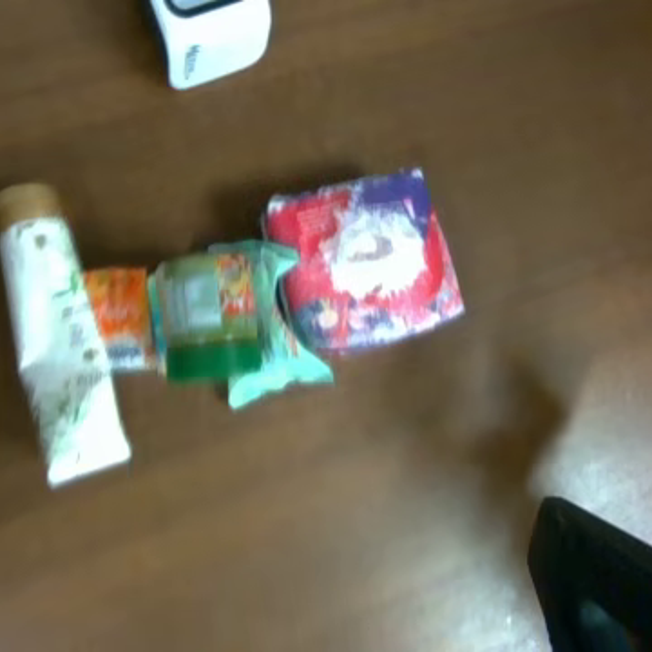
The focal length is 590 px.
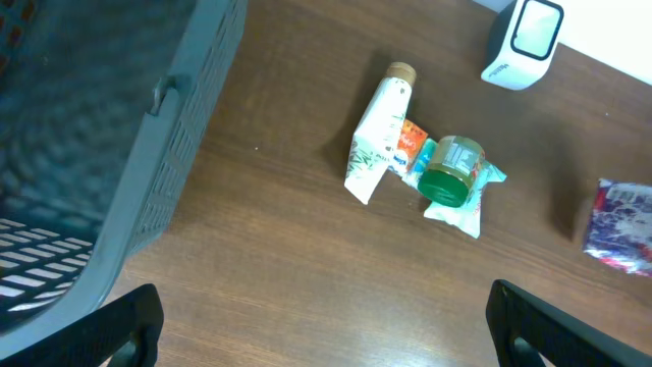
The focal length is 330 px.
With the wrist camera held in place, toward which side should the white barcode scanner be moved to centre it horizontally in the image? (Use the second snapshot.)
Left.
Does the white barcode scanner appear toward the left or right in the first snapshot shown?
Left.
